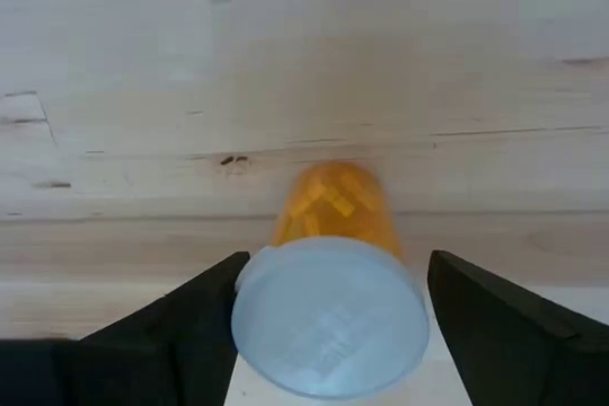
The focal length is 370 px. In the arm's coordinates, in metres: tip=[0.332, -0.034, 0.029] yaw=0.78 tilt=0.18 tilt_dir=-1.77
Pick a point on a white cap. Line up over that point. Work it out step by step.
White cap: pixel (331, 319)
Going straight down, the gripper lands at: (343, 268)
Error right in the picture ≈ -0.001 m
Error up in the picture ≈ 0.006 m, after correcting for the viewing angle (in raw pixels, the point is below the landing spot)
Picture right, in the arm's axes = (cos(yaw), sin(yaw)) = (cos(0.78), sin(0.78)) = (0.711, 0.703)
Picture up, in the arm's axes = (-sin(yaw), cos(yaw)) = (-0.703, 0.711)
Move = error right × picture right + error up × picture up = -0.001 × (0.711, 0.703) + 0.006 × (-0.703, 0.711) = (-0.005, 0.004) m
New position = tip + move = (0.332, -0.034) + (-0.005, 0.004) = (0.327, -0.030) m
Length of the move = √((-0.005)² + 0.004²) = 0.006 m
Lined up before moving (within 0.02 m)? 0.006 < 0.02, so yes
